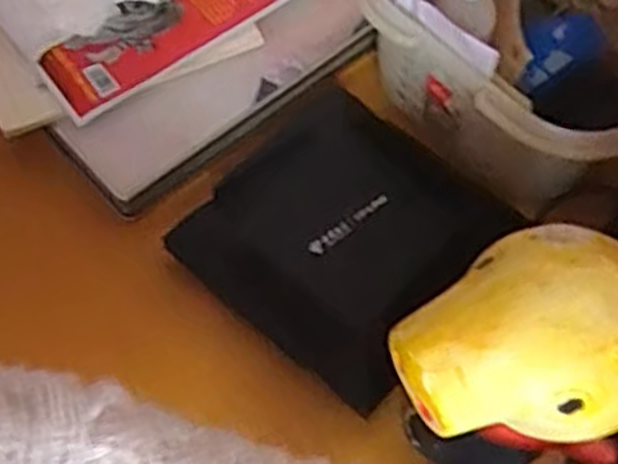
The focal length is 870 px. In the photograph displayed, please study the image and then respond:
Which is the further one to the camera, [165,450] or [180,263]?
[180,263]

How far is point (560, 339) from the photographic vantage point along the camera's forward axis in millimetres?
352

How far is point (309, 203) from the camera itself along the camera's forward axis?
22.71 inches

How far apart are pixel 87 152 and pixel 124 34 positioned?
0.310ft

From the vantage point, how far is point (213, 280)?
1.874ft

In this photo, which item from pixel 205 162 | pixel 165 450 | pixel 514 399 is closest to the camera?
pixel 165 450

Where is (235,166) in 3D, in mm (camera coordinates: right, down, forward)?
(-52, -46, 613)

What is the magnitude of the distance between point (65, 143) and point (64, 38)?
77mm

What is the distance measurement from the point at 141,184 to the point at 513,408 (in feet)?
1.079

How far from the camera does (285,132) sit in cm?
62.6

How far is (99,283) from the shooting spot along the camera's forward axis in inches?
24.85

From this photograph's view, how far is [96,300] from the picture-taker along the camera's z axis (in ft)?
2.088

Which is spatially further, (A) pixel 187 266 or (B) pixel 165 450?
(A) pixel 187 266

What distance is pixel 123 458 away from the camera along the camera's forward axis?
305 millimetres

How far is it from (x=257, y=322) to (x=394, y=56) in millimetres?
217

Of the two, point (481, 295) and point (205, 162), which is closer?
point (481, 295)

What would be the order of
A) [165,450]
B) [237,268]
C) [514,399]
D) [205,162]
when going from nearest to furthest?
[165,450] → [514,399] → [237,268] → [205,162]

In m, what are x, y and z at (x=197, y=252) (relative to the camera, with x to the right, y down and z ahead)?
(-0.073, 0.014, 0.570)

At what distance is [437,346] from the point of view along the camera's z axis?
358mm

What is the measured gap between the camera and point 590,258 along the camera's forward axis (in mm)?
370

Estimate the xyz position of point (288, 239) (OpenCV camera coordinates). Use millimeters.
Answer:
(-13, 5, 558)

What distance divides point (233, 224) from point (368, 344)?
4.61 inches

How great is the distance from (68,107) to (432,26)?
25.6cm
